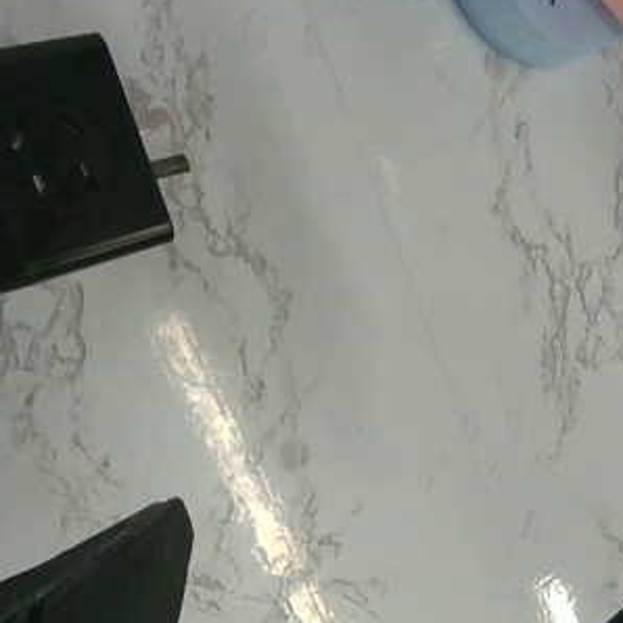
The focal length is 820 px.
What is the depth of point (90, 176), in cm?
22.2
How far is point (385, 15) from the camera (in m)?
0.33
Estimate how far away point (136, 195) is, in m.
0.23
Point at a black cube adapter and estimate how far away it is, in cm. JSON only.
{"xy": [26, 174], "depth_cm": 21.3}
